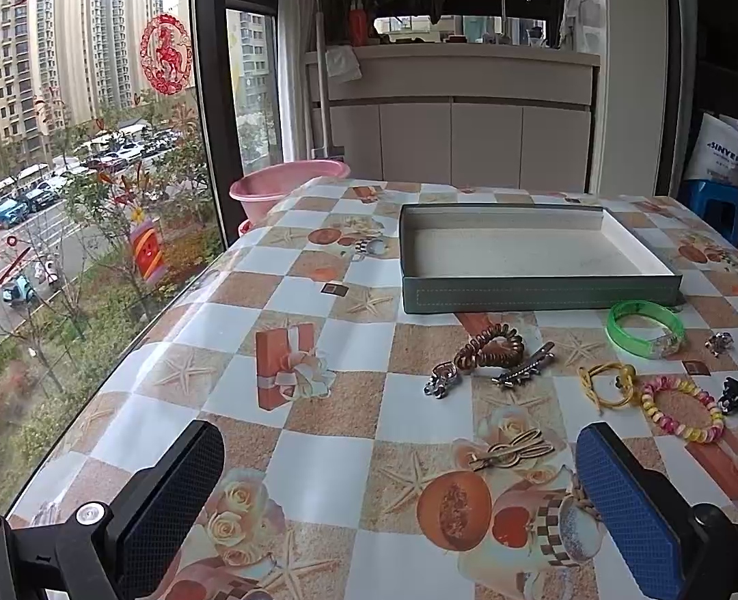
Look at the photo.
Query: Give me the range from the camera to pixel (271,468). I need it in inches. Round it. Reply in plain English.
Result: Around 9 inches.
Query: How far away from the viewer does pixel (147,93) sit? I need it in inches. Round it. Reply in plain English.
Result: Close to 37 inches.
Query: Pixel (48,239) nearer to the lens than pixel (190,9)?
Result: Yes.
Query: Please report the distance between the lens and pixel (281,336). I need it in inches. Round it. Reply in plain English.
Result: Around 14 inches.
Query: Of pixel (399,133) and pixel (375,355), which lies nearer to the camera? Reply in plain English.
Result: Pixel (375,355) is nearer.
